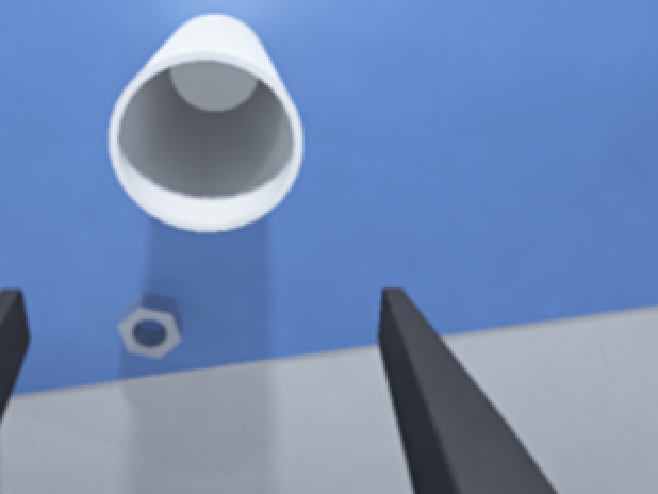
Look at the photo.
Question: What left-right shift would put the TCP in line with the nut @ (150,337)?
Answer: 4.5 centimetres to the left.

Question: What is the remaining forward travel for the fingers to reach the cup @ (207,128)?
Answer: 18.8 centimetres.

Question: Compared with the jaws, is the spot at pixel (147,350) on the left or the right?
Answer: Left.

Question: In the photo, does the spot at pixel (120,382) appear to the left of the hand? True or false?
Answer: True.

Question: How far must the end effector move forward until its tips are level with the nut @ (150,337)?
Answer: 20.5 centimetres.

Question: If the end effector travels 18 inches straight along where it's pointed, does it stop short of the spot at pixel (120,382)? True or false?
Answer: False.

